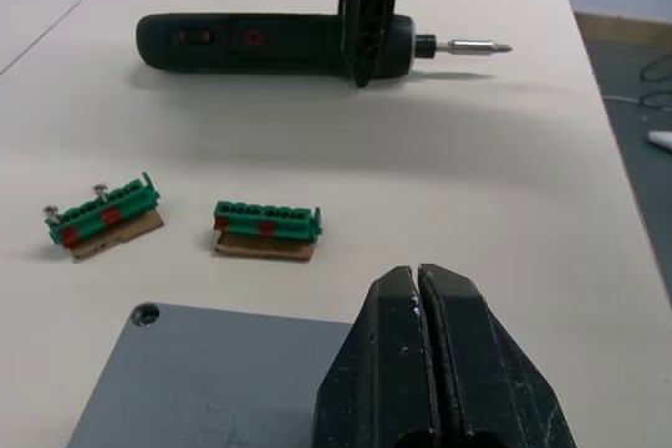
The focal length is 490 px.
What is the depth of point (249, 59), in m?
0.306
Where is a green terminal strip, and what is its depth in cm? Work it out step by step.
Location: (82, 222)
Opposite edges: (50, 236), (153, 189)
Span in pixels = sqrt((153 - 50)^2 + (236 - 189)^2) = 113 px
Real span ≈ 4.9 cm
Distance from the camera = focal length * real span / span in pixels = 490 * 4.9 / 113 = 21.2 cm
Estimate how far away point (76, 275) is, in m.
0.217
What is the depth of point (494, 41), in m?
0.367
